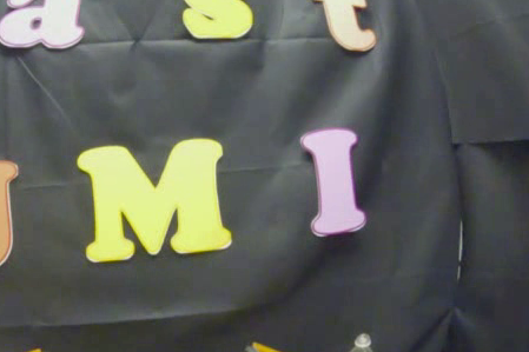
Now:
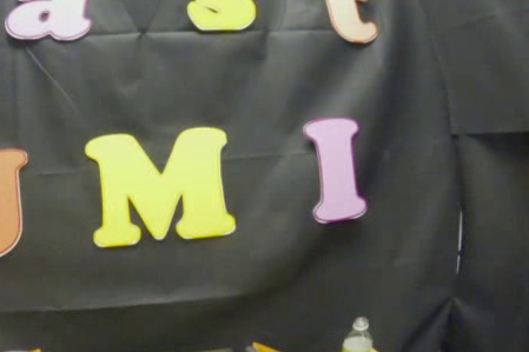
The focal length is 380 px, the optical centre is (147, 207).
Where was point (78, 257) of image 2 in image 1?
[70, 272]
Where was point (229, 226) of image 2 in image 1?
[225, 240]
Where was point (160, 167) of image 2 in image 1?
[154, 180]
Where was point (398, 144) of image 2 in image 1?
[398, 154]
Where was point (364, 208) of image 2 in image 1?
[363, 221]
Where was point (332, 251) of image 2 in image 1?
[331, 264]
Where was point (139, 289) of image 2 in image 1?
[133, 304]
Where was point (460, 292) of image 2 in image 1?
[460, 303]
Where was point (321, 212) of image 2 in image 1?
[319, 225]
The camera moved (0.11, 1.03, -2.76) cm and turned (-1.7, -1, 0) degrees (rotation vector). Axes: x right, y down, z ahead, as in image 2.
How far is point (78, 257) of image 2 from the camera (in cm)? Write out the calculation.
In image 1: (70, 272)
Lens distortion: too large to triangulate
Depth by eye ≈ 88.9 cm
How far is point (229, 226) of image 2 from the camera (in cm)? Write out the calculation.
In image 1: (225, 240)
Lens distortion: too large to triangulate
Depth by eye ≈ 91.3 cm
